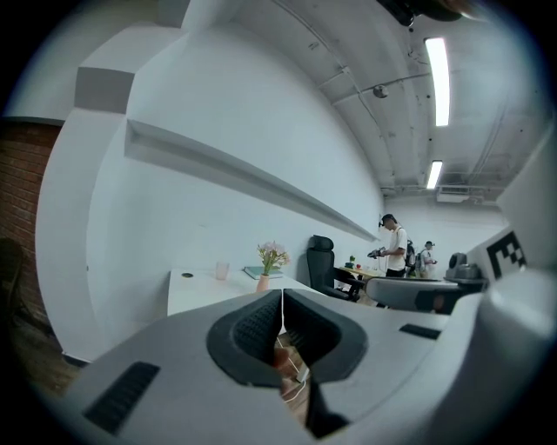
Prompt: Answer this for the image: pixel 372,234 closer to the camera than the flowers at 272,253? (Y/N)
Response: N

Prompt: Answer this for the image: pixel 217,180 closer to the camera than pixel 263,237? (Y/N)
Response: Y

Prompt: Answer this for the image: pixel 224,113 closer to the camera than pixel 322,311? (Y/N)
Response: N

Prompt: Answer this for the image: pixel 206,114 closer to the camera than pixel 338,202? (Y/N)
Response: Y

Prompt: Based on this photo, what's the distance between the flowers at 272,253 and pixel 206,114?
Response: 903 millimeters

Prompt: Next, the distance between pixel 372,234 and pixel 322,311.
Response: 3894 millimeters

